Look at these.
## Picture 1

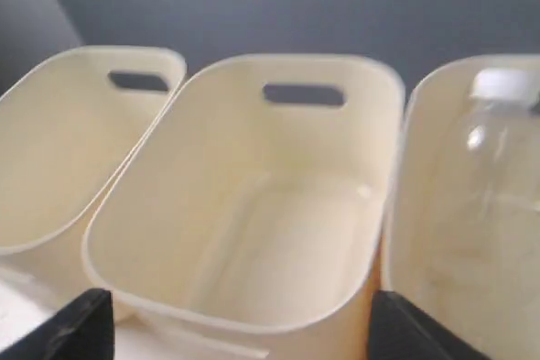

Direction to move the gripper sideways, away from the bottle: left.
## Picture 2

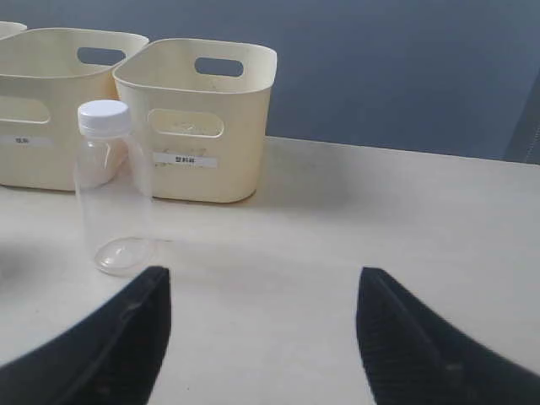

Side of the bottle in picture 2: left.
